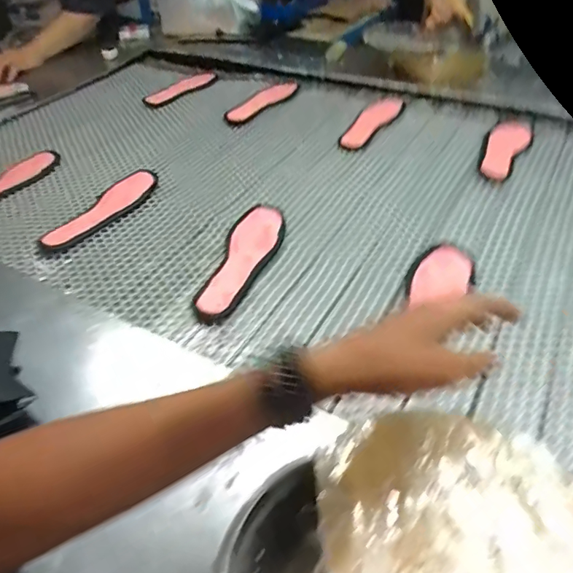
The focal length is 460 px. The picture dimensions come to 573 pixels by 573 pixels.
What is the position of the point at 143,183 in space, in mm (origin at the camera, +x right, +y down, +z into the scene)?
(-262, -190, 851)

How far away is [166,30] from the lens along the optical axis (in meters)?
1.52

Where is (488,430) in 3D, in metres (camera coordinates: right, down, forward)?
(0.165, 0.118, 0.372)

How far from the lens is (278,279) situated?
0.64 meters

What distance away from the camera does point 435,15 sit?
1.12 meters

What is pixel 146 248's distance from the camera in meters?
0.80

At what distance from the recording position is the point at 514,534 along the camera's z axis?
31.4 centimetres

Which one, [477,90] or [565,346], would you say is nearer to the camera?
[565,346]

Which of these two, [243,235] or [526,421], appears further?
[243,235]

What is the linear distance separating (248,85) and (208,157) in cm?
45.9

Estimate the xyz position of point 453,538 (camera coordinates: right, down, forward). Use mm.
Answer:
(115, 174, 313)

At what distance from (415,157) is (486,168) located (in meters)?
0.13

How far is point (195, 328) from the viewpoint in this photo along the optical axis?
591mm

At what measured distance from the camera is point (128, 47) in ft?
4.84

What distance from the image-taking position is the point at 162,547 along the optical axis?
379 millimetres

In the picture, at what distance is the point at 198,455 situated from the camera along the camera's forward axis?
0.971 feet

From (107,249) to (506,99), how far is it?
93.9 cm

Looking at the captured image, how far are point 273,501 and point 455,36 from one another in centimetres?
115.0

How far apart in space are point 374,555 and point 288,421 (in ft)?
0.35

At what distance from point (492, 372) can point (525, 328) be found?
0.288 feet

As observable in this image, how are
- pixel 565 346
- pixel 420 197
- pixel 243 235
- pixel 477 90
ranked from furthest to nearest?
pixel 477 90 → pixel 420 197 → pixel 243 235 → pixel 565 346

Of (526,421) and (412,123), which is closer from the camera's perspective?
(526,421)

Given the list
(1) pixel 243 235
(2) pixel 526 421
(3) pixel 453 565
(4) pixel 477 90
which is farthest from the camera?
(4) pixel 477 90
